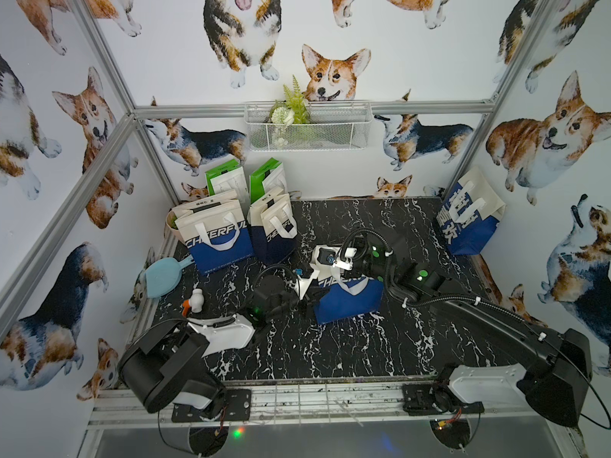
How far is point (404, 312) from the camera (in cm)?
91.9
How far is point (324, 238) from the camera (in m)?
1.117
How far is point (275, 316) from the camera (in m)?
0.720
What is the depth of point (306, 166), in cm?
116.2
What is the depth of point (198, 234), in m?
0.869
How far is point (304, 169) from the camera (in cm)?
117.5
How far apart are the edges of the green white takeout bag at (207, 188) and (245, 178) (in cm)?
12.9
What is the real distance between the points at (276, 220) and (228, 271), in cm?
30.8
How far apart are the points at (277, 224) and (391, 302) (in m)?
0.458
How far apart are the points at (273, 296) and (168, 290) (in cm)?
48.7
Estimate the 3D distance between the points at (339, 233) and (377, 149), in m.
0.355
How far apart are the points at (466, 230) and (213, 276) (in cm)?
89.8
